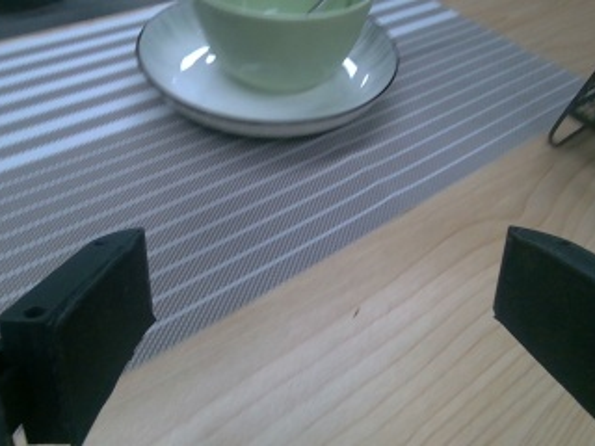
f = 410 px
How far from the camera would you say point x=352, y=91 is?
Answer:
29.0 centimeters
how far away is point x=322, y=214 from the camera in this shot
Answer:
23.0 centimeters
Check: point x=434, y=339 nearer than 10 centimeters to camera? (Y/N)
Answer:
N
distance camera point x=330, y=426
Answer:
16.3 centimeters
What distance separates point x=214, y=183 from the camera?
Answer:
23.8 centimeters
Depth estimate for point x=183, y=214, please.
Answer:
22.2 centimeters
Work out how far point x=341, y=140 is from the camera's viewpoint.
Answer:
27.0 centimeters
